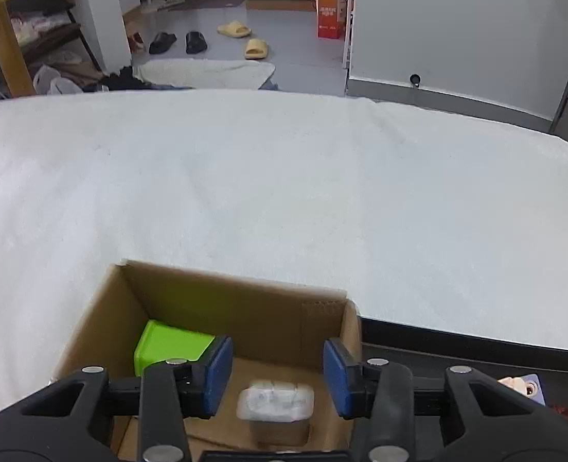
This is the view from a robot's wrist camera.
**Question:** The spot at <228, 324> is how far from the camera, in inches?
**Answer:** ~9.6 inches.

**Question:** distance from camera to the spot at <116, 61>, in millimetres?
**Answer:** ~1611 millimetres.

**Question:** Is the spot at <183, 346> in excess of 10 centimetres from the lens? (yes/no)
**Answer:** Yes.

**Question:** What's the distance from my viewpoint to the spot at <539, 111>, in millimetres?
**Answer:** ~1299 millimetres.

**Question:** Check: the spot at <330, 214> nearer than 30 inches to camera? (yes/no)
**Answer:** Yes.

